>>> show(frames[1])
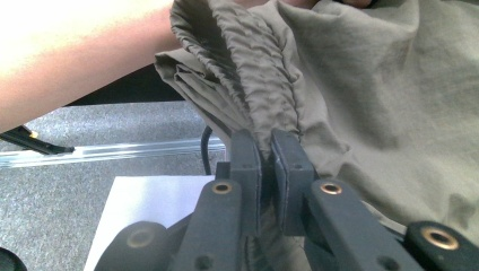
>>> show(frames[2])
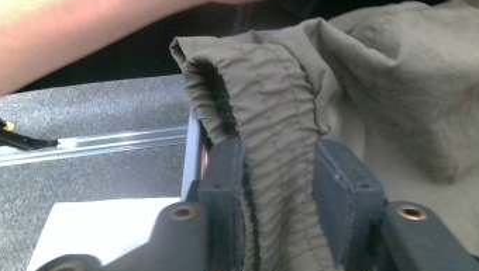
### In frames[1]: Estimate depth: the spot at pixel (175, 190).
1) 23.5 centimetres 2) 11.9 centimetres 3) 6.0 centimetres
1) 23.5 centimetres

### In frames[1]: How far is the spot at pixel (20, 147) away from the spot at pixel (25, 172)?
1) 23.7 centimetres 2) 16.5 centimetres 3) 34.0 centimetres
2) 16.5 centimetres

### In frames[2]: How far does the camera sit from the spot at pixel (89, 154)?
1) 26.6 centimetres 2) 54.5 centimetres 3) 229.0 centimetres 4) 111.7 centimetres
4) 111.7 centimetres

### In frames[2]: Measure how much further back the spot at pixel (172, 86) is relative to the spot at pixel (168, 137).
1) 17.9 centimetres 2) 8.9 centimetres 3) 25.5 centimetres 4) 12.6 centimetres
1) 17.9 centimetres

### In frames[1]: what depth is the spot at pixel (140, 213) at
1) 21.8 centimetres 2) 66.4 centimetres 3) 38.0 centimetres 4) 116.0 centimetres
1) 21.8 centimetres

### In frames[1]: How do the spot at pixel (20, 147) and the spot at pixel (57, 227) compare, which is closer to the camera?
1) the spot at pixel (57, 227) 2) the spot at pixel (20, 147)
1) the spot at pixel (57, 227)

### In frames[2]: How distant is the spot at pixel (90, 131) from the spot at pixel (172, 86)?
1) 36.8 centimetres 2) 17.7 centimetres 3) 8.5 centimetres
1) 36.8 centimetres

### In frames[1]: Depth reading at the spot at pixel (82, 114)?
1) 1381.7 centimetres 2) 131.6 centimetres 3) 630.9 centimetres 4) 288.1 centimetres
2) 131.6 centimetres

